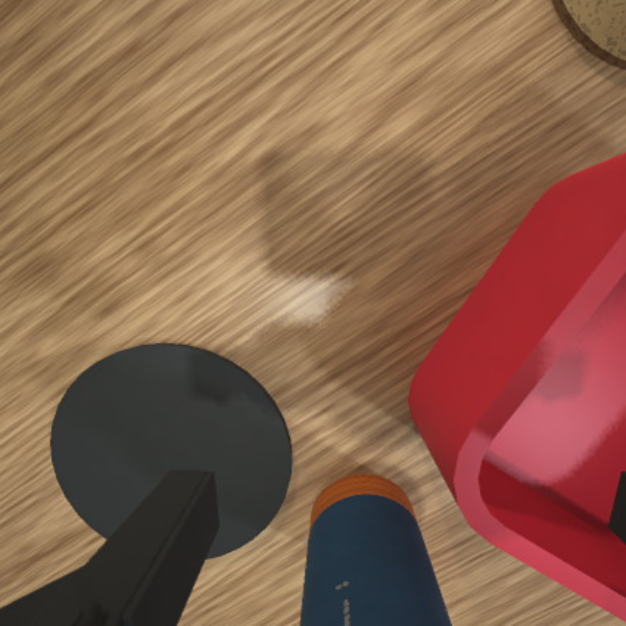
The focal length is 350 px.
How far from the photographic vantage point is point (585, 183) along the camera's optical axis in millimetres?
107

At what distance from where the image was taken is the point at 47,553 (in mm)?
162

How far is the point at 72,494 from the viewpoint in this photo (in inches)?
6.04

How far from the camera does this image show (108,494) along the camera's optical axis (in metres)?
0.15

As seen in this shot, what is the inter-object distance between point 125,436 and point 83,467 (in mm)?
24

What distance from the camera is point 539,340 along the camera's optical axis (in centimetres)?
8.0

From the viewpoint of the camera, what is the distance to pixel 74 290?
0.486ft

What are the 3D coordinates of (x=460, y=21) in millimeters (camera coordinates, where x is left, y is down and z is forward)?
(-51, -98, 129)

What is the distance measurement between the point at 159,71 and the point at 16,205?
72 millimetres

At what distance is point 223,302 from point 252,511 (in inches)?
3.61

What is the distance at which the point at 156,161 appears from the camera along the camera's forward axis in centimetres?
14.1

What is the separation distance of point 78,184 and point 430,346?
0.15 m

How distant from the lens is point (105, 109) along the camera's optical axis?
0.14 metres

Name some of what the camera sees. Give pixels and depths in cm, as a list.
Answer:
- bin (614,376): 13.4 cm
- coaster (171,427): 14.7 cm

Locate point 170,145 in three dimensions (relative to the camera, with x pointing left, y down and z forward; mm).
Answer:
(50, -59, 140)
